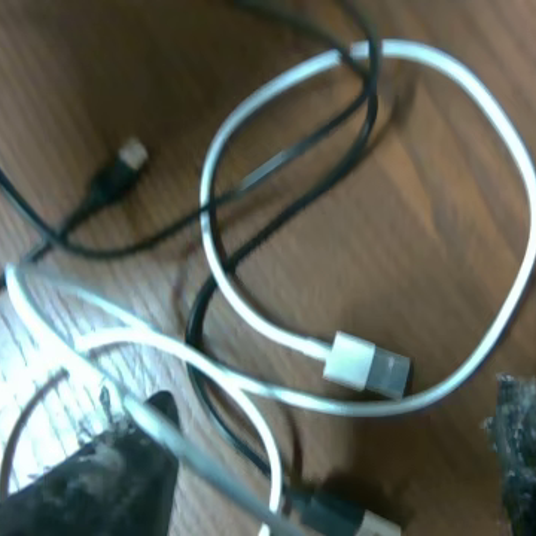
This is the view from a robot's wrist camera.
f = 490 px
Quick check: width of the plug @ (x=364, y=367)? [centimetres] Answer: approx. 1.5 cm
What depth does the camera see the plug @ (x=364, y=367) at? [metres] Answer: approx. 0.158 m
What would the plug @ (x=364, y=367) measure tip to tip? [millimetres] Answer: approx. 27 mm
